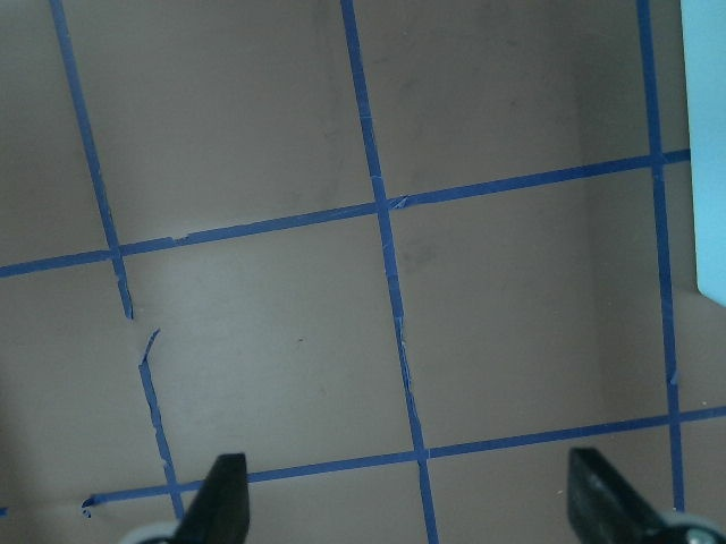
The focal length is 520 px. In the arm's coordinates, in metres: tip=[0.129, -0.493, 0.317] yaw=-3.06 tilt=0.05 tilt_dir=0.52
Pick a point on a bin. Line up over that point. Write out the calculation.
Bin: pixel (710, 135)
Spot straight below the gripper: (396, 295)
Error right in the picture ≈ 0.249 m
Error up in the picture ≈ 0.131 m
Picture right, in the arm's axes = (cos(yaw), sin(yaw)) = (cos(-3.06), sin(-3.06)) = (-0.997, -0.082)
Picture up, in the arm's axes = (-sin(yaw), cos(yaw)) = (0.082, -0.997)
Move = error right · picture right + error up · picture up = 0.249 · (-0.997, -0.082) + 0.131 · (0.082, -0.997) = (-0.238, -0.151) m
Goal = tip + move = (0.129, -0.493) + (-0.238, -0.151) = (-0.109, -0.644) m
Distance to move = √((-0.238)² + (-0.151)²) = 0.282 m
Lined up already (within 0.02 m)? 0.282 ≥ 0.02, so no
